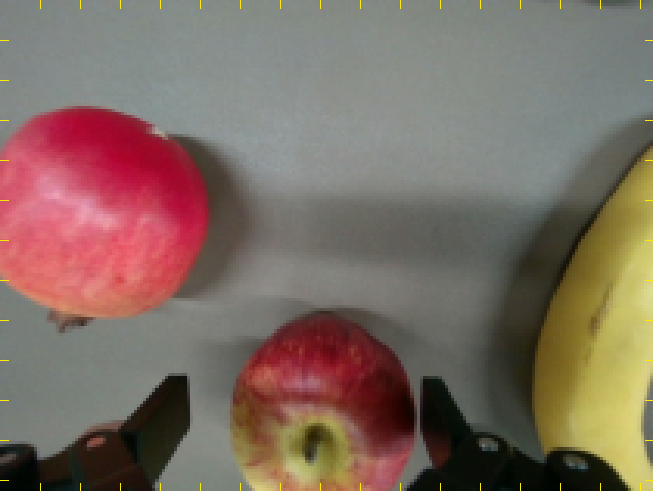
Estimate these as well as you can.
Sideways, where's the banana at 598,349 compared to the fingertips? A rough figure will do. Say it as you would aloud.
Right twelve centimetres.
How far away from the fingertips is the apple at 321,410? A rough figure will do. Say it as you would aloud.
Three centimetres.
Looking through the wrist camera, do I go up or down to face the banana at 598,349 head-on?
Up.
